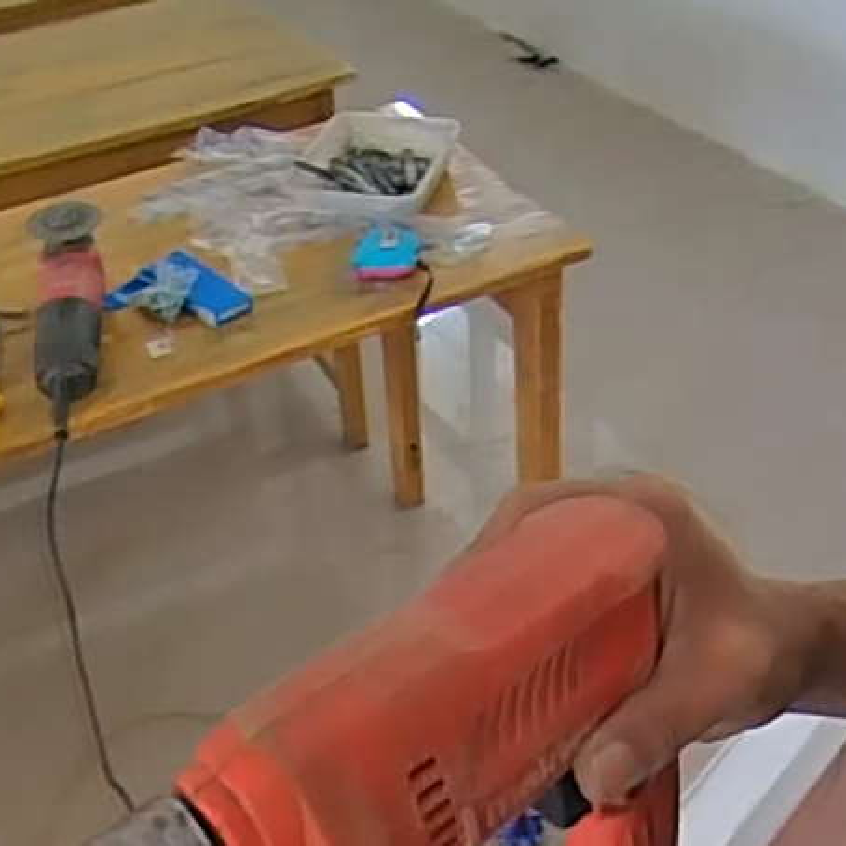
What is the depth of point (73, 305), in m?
1.133
